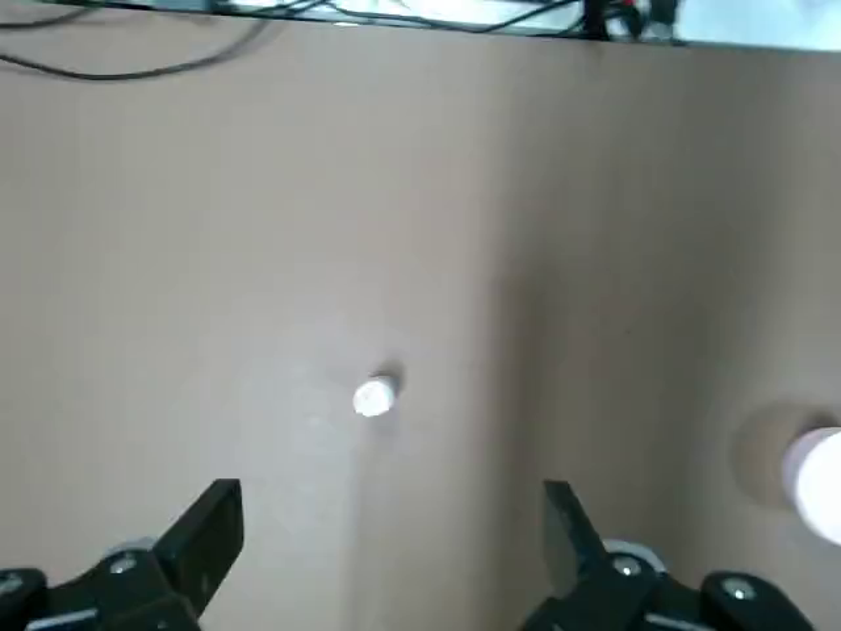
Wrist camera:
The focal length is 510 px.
Should the hand be moved left or right to match up with the box at (375, 398)? Answer: For the box at (375, 398), it's left.
Along the approach direction, how far is the box at (375, 398) past the fingertips? Answer: 34 cm ahead.
